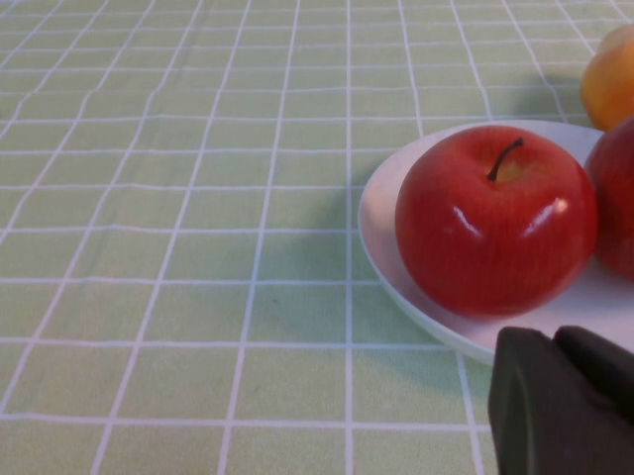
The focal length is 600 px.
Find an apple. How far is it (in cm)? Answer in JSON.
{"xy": [496, 222], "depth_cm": 22.5}
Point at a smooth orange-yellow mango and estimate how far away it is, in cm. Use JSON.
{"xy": [608, 74], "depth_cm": 35.9}
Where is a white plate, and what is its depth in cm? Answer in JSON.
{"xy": [597, 302], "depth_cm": 27.9}
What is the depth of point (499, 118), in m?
0.41
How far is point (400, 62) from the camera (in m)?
0.48
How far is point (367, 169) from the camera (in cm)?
37.0
